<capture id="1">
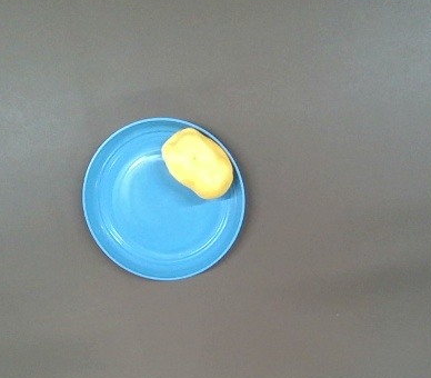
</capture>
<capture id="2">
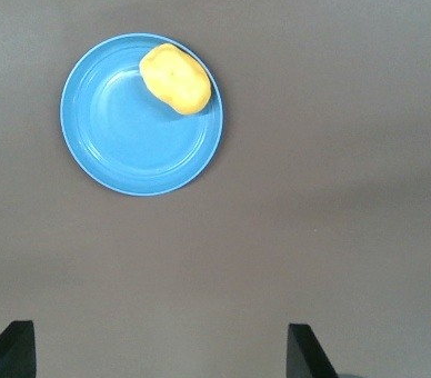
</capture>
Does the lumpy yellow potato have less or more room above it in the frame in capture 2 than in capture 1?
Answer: less
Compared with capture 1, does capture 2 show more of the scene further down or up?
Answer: down
